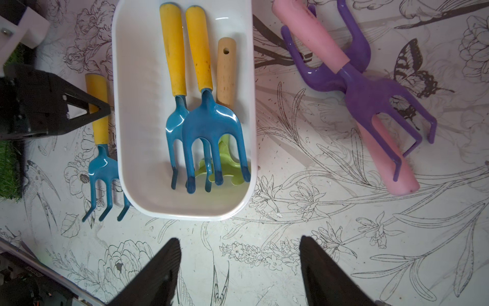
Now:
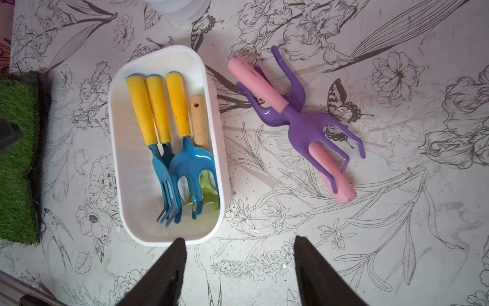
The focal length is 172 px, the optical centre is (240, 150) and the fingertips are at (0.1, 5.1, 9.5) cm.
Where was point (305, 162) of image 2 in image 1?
[353, 141]
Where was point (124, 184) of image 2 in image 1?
[126, 142]
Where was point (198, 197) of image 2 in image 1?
[217, 166]
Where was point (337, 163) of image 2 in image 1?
[394, 147]
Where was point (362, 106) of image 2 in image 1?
[441, 78]
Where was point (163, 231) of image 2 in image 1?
[167, 202]
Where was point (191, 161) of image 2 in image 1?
[211, 121]
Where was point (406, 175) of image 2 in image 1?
[482, 170]
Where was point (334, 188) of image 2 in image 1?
[396, 174]
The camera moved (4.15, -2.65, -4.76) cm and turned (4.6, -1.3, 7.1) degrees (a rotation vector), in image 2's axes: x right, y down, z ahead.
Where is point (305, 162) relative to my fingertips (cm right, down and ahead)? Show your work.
In image 1: (353, 141)
Lens distortion: small
Corrected for the turn = (353, 141) rotated by (-4.6, 1.3, -7.1) degrees = (357, 140)
Shift in x = 357 - 305 = 52 px
Pixels from centre = 357 - 240 = 117 px
Depth = (focal length * move right - pixels from centre * move ahead) / shift = (172 * 4.15 - 117 * (-4.76)) / 52 = (713.8 - (-556.92)) / 52 = 1270.72 / 52 = 24.4 cm
Right of the camera = (x - centre x) * depth / focal length = (305 - 240) * 24.4 / 172 = 9.2 cm
Down from the camera = (y - centre y) * depth / focal length = (162 - 150) * 24.4 / 172 = 1.7 cm
From the fingertips = (right, down, depth) - fingertips = (9.2, 1.7, 24.4) - (0.1, 5.1, 9.5) = (9.1, -3.4, 14.9) cm
Would closing now pinch that exact spot? no
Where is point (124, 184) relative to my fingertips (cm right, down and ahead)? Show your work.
In image 1: (126, 142)
Lens distortion: small, but non-square pixels can throw off triangulation
Estimated depth ~ 25.7 cm
Right of the camera ~ -17.3 cm
Down from the camera ~ 4.8 cm
From the fingertips = (right, down, depth) - fingertips = (-17.3, 4.8, 25.7) - (0.1, 5.1, 9.5) = (-17.4, -0.3, 16.2) cm
Would closing now pinch that exact spot? no
